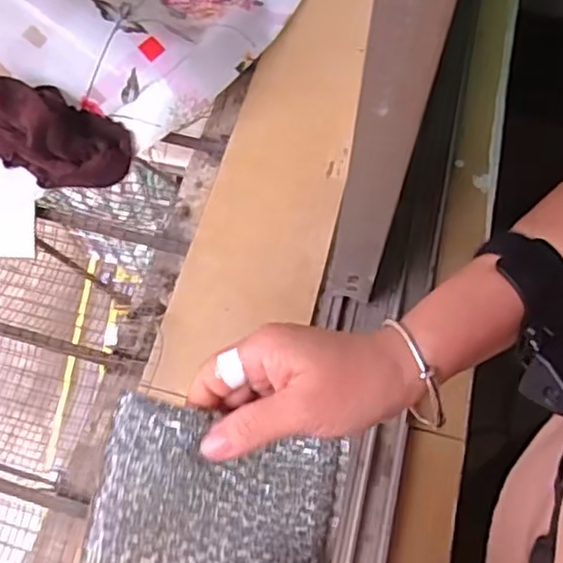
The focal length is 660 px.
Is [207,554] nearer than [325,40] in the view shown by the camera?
Yes

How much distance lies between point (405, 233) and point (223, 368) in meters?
0.254

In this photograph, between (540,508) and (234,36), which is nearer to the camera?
(540,508)

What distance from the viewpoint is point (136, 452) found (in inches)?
13.93

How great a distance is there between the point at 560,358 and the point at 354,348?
0.360 ft

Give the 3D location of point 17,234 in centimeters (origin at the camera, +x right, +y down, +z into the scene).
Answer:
(-23.1, -4.2, 57.1)

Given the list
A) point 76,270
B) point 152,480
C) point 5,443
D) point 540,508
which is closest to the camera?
point 152,480

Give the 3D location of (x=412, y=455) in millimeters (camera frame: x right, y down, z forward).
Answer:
(95, 124, 501)

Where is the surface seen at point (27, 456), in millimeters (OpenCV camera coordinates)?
(-194, 131, 519)

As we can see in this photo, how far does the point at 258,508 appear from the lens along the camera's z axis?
14.14 inches

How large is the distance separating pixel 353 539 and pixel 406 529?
38 mm

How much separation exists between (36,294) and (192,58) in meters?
0.250

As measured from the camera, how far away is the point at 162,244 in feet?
1.936

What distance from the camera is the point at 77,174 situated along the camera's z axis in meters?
0.578

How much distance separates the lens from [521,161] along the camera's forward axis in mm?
1535

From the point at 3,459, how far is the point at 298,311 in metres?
0.251

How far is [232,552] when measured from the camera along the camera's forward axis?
36.0 cm

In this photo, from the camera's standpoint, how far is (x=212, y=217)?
58.1cm

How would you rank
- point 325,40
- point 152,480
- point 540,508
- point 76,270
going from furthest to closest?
point 325,40 > point 76,270 > point 540,508 > point 152,480

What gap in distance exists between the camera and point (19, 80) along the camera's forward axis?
58.7 cm

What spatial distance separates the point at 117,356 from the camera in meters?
0.548

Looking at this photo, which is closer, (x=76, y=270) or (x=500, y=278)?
(x=500, y=278)

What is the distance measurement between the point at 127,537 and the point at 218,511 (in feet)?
0.159
